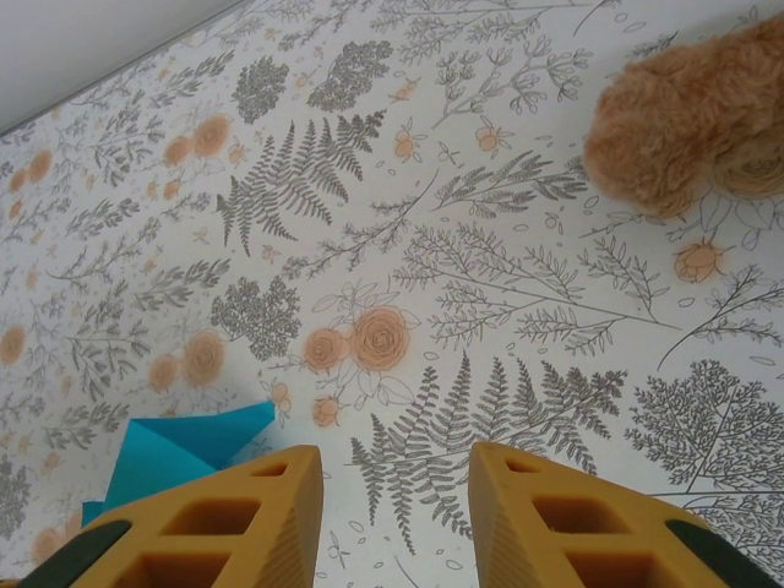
My fingers vs the blue paper located at (167, 453): how far apart, left to right, in centimeters? Reply in plain English. -> The lateral shift required before the jaws line up with the blue paper located at (167, 453) is 12.9 cm left.
What depth would a depth sensor at the camera report for the blue paper located at (167, 453), in centimeters? Reply in plain English. -> The blue paper located at (167, 453) sits 27.1 cm from the camera.
